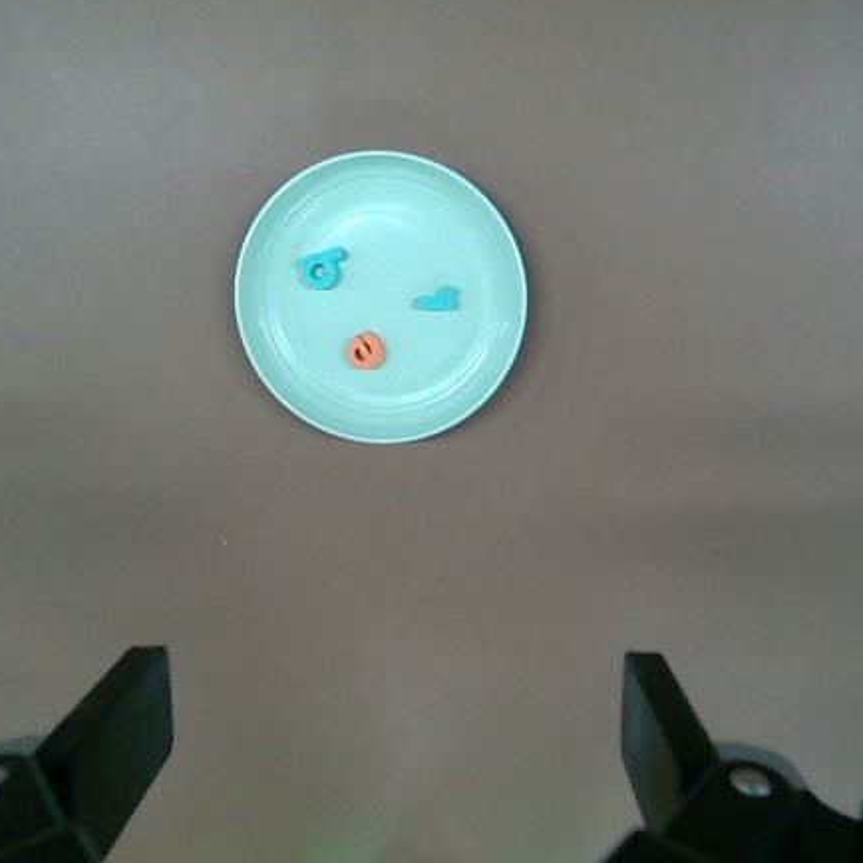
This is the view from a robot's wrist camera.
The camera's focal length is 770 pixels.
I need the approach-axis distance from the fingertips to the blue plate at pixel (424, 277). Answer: 38.7cm
